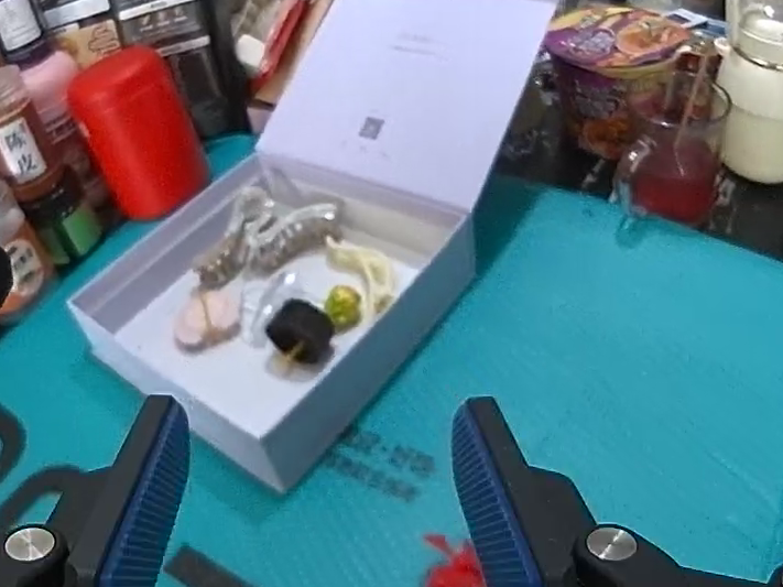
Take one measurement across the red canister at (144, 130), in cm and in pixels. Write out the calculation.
Real size ≈ 10.0 cm
Edges: (94, 156), (186, 110)
Size in pixels = √((186 − 94)² + (156 − 110)²) = 103 px
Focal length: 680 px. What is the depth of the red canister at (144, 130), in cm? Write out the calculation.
Distance from the camera = focal length × real size / size in pixels = 680 × 10.0 / 103 = 66.0 cm
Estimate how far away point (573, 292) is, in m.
0.465
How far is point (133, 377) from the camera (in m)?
0.482
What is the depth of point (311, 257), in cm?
56.4
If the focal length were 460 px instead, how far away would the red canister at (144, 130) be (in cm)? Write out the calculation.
Distance from the camera = focal length × real size / size in pixels = 460 × 10.0 / 103 = 44.7 cm
